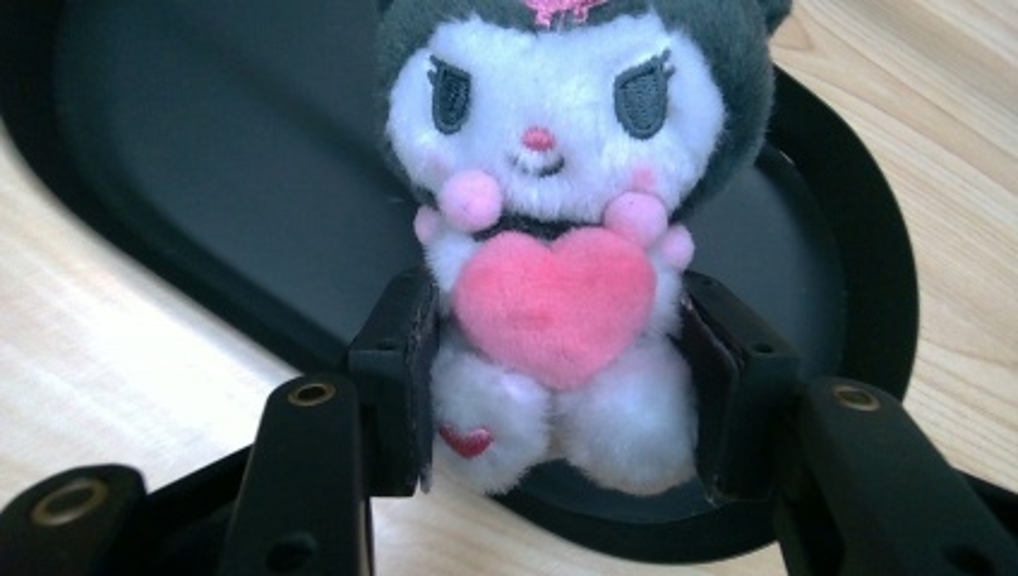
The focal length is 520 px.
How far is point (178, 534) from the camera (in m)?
0.060
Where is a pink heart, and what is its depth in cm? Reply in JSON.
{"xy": [553, 303], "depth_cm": 6.6}
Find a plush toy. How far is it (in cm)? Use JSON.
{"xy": [577, 109], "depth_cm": 6.6}
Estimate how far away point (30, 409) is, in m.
0.163
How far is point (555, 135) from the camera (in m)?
0.067
